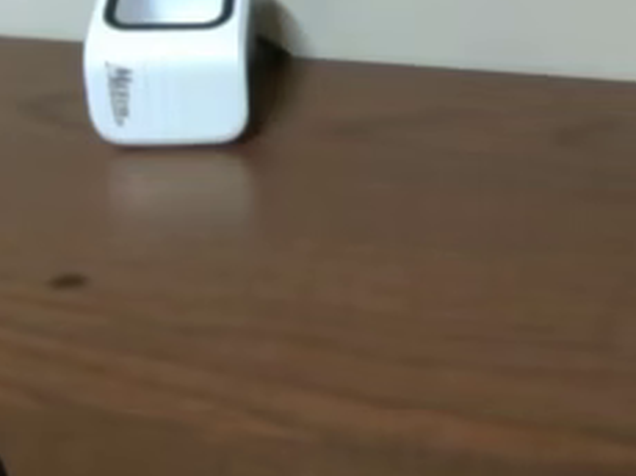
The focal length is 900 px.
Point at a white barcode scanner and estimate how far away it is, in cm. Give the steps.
Location: (167, 42)
Endpoints: (87, 44), (250, 44)
Apparent size = 250 - 87 = 163 px
Physical size ≈ 8.6 cm
Depth = focal length * physical size / apparent size = 900 * 8.6 / 163 = 47.5 cm
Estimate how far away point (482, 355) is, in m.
0.361
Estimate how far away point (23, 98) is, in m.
0.558
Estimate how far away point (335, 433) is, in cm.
32.4
